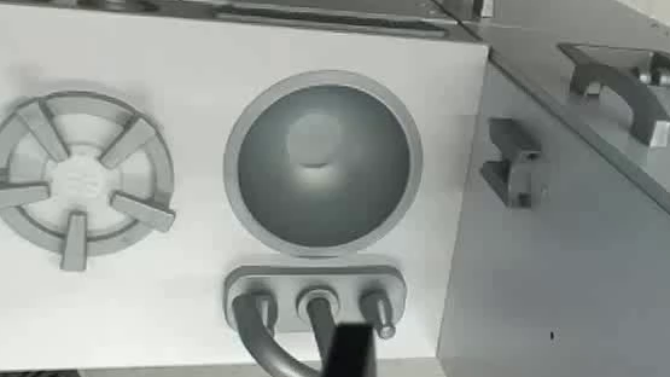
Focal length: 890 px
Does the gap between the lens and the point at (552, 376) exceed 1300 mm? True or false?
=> False
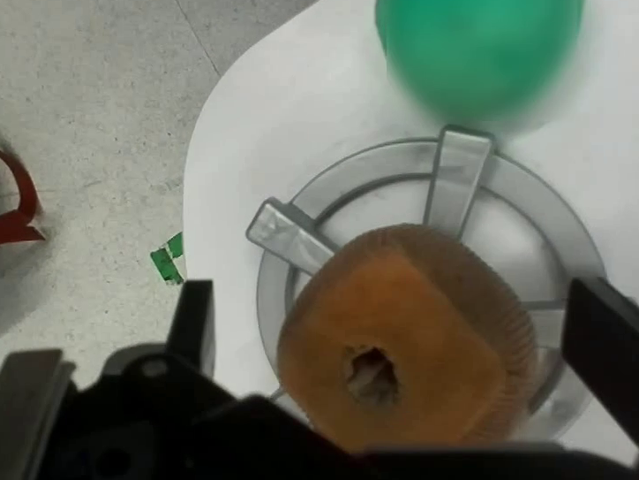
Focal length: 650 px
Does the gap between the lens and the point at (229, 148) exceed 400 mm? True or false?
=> False
